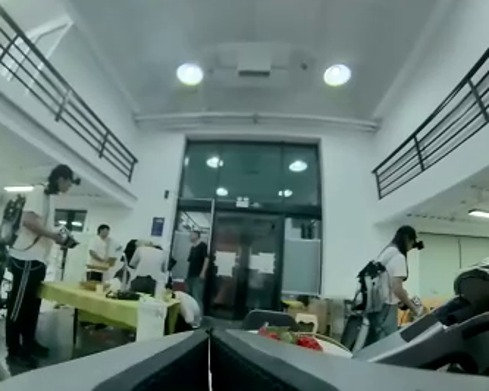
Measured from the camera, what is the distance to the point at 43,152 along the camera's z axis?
2491mm

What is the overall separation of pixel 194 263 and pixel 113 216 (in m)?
2.784

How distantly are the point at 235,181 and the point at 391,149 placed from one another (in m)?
3.960

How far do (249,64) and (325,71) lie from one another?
1831 millimetres

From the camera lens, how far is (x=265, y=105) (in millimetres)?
5883

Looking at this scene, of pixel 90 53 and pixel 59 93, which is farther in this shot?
pixel 90 53

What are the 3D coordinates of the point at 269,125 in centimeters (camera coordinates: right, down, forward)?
(69.6, -188.8, 604.8)

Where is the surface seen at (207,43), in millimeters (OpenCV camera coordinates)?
(-674, -3282, 4331)

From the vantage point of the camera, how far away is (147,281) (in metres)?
2.173

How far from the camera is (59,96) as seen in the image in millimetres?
2926

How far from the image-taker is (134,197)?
17.187 feet

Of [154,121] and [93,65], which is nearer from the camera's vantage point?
[93,65]

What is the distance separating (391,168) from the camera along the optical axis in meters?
5.097

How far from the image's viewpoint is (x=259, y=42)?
4.303 m

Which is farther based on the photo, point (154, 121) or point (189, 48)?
point (154, 121)

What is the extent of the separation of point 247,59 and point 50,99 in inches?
148.33

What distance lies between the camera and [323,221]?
5.412m
